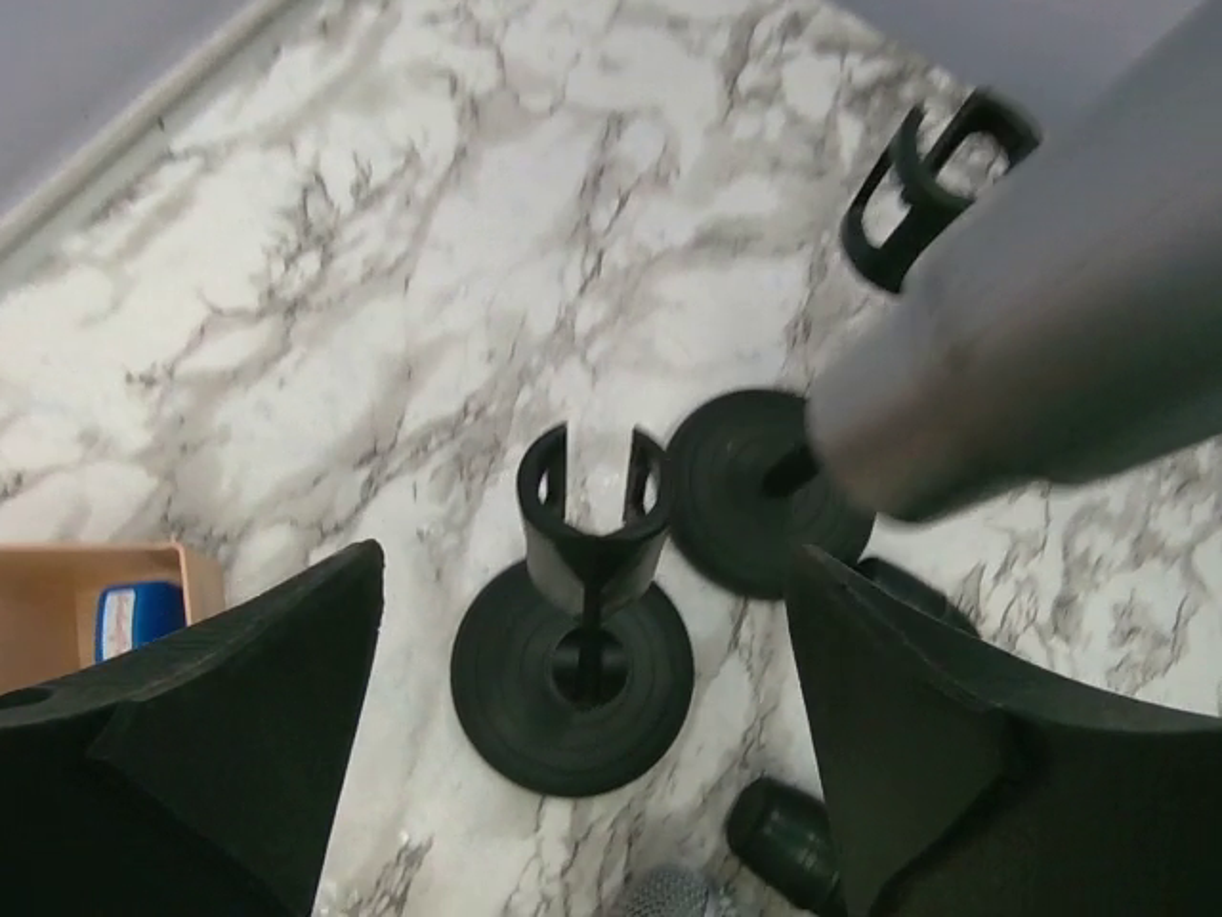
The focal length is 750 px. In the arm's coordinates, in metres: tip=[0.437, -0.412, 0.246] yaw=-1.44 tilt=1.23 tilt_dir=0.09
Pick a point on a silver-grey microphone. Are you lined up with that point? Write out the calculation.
Silver-grey microphone: at (669, 889)
Spot straight below the gripper: (568, 606)
Offset right in the image ≈ 0.051 m
Offset up in the image ≈ -0.089 m
Image right, in the arm's axes = (cos(yaw), sin(yaw)) = (cos(-1.44), sin(-1.44)) = (0.130, -0.991)
Image up, in the arm's axes = (-sin(yaw), cos(yaw)) = (0.991, 0.130)
Move = offset right × image right + offset up × image up = 0.051 × (0.130, -0.991) + (-0.089) × (0.991, 0.130) = (-0.082, -0.062) m
Target = tip + move = (0.437, -0.412) + (-0.082, -0.062) = (0.355, -0.474) m
Length of the move = √((-0.082)² + (-0.062)²) = 0.103 m
Lined up (within 0.02 m)? 0.103 ≥ 0.02, so no
